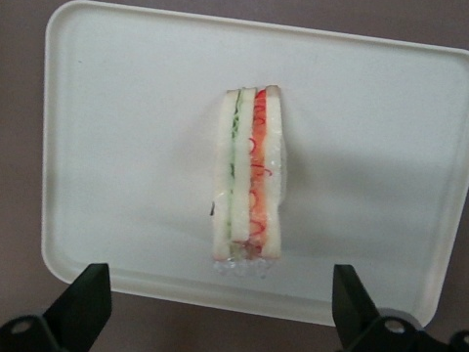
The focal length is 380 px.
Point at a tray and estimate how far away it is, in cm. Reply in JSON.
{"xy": [134, 95], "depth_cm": 33.8}
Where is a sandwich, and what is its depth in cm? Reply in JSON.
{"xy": [252, 173], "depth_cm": 28.8}
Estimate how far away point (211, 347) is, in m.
0.384
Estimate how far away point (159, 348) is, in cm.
38.9
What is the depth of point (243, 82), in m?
0.329
